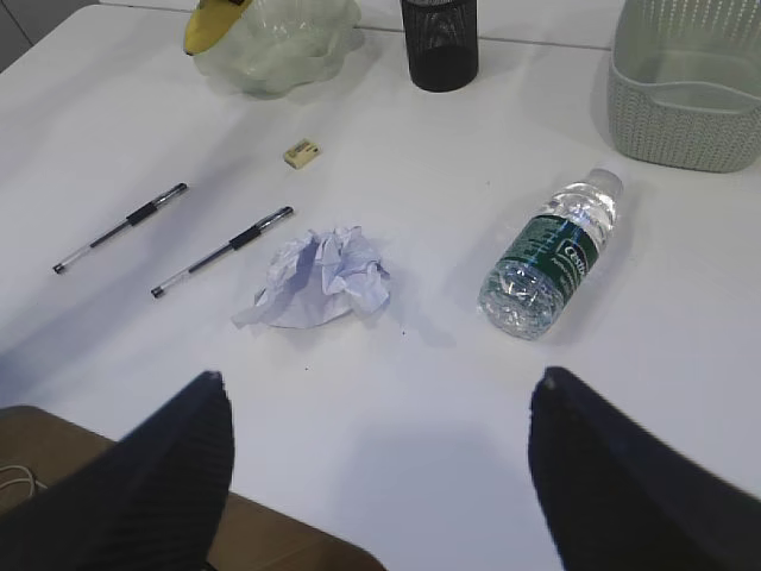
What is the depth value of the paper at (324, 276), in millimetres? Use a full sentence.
Along the camera's viewing axis, the paper at (324, 276) is 434 mm out.
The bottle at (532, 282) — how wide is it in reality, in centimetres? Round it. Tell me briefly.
The breadth of the bottle at (532, 282) is about 6 cm.
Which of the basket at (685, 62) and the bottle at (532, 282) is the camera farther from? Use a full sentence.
Of the basket at (685, 62) and the bottle at (532, 282), the more distant from the viewpoint is the basket.
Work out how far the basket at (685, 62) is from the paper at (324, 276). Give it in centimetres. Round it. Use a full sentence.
The distance separating the basket at (685, 62) and the paper at (324, 276) is roughly 47 cm.
